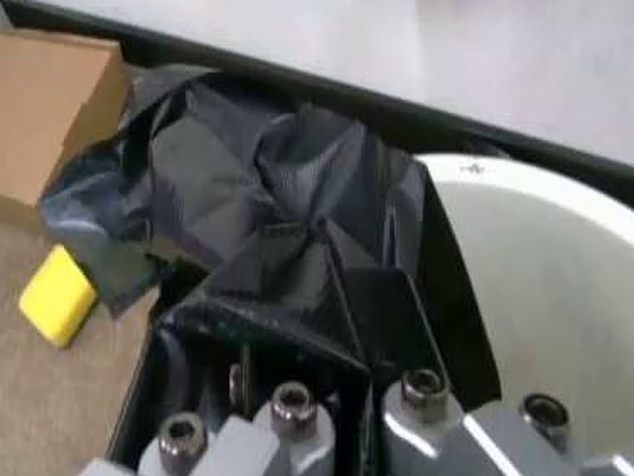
How far away from the viewer does the surface at (0,279) sit? I need it in cm.
=> Approx. 61.2 centimeters
What's the straight distance from the surface at (486,91) over to the surface at (574,127)? I need it in cm.
=> Approx. 7.7 centimeters
What's the z-distance of the surface at (358,2) from the camera? I need it in cm.
=> Approx. 51.8 centimeters
distance camera the surface at (531,68)
I need it in cm.
=> Approx. 48.3 centimeters
